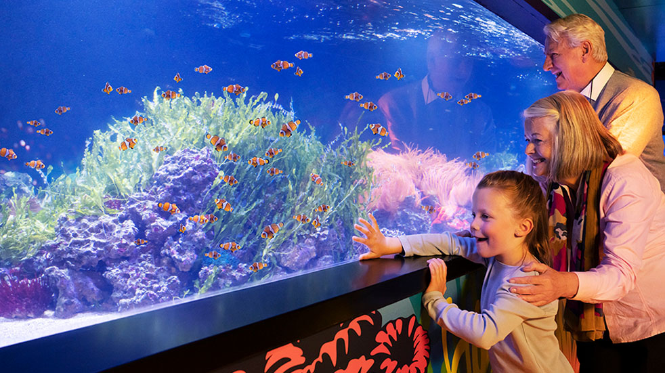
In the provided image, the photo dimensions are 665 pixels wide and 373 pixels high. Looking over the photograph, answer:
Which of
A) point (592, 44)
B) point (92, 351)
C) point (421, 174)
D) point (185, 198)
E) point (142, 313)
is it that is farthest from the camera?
point (421, 174)

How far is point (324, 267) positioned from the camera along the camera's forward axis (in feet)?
6.84

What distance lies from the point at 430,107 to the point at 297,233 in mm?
2202

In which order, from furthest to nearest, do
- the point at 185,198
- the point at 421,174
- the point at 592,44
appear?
the point at 421,174
the point at 185,198
the point at 592,44

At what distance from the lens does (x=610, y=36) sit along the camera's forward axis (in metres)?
5.16

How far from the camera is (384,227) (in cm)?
369

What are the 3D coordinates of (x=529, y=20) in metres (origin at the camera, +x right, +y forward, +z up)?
(1.75, 3.57, 1.47)

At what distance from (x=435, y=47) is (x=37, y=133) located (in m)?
3.74

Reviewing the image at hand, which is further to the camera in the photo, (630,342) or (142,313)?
(630,342)

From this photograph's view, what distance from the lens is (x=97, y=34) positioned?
239cm

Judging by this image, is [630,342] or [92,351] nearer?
[92,351]

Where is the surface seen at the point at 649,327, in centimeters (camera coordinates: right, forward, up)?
(137, 174, -61)

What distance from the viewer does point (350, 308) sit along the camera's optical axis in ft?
4.41

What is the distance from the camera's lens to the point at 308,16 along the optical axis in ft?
11.6

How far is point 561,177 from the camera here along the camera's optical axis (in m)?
1.79

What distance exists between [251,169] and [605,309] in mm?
2298

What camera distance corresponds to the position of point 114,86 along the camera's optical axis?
96.7 inches

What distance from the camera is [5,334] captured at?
1.45 metres

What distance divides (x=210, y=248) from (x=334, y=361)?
1621mm

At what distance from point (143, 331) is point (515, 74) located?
6.26 m

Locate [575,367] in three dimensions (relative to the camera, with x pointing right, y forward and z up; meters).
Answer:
(1.41, 2.34, -1.05)

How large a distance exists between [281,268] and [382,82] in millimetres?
2059
